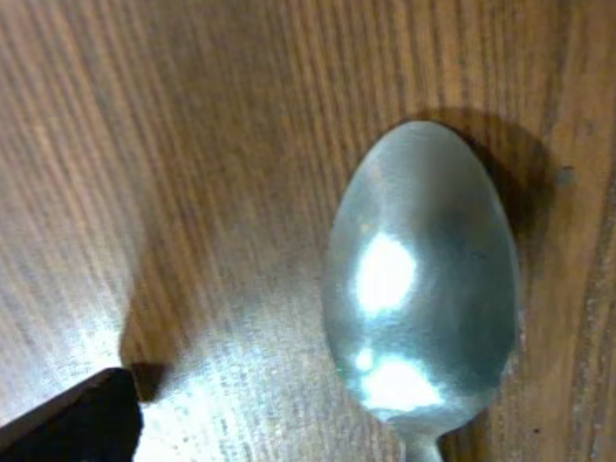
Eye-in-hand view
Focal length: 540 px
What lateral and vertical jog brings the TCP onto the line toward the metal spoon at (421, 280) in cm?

Right 0.6 centimeters; up 3.2 centimeters

